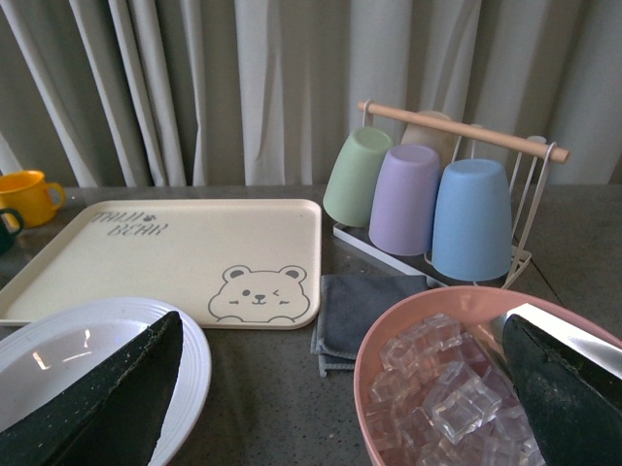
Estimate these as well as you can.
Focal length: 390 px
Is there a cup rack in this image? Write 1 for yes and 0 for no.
1
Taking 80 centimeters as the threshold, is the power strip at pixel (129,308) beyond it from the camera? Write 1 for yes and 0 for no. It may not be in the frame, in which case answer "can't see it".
can't see it
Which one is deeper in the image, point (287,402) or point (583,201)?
point (583,201)
